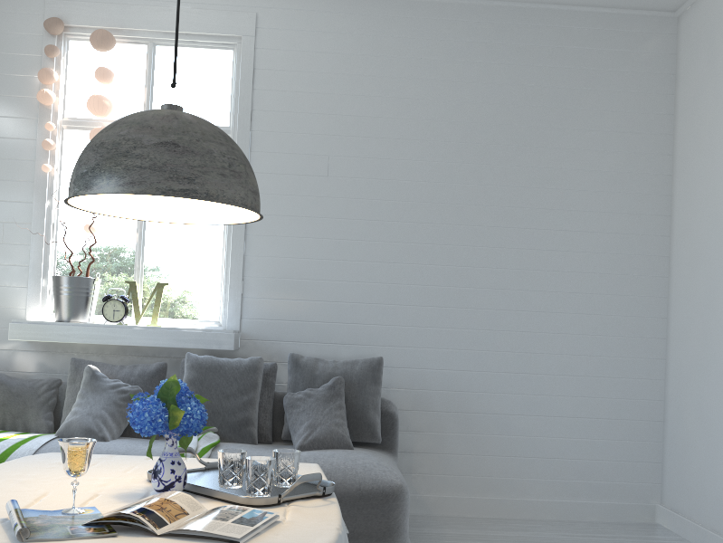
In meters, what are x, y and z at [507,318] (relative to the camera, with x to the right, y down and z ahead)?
(1.04, 0.33, 5.71)

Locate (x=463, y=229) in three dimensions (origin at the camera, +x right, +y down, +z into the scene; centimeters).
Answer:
(73, -30, 575)

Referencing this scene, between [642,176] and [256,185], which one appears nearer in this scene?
[256,185]

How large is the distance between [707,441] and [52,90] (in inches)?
196

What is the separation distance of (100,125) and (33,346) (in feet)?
5.33

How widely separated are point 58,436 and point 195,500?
2838 mm

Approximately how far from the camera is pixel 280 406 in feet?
17.0

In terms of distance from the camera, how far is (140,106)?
5800 millimetres

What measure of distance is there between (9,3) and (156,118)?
4143 mm

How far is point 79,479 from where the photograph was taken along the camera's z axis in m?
2.62

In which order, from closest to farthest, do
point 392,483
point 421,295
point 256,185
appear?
1. point 256,185
2. point 392,483
3. point 421,295

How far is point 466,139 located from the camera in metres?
5.80

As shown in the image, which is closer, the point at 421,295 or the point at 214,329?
the point at 214,329

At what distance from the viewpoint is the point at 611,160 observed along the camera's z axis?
583 cm

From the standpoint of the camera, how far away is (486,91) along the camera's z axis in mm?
5835

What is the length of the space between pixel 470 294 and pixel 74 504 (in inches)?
151

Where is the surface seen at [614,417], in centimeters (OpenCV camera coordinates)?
(181, 105, 569)

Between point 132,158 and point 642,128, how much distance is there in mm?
4543

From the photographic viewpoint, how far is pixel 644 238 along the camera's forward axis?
19.0 feet

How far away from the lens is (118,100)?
5.80m

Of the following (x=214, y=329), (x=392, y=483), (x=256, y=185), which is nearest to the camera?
(x=256, y=185)

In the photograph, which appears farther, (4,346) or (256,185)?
(4,346)

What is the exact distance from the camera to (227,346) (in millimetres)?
5333
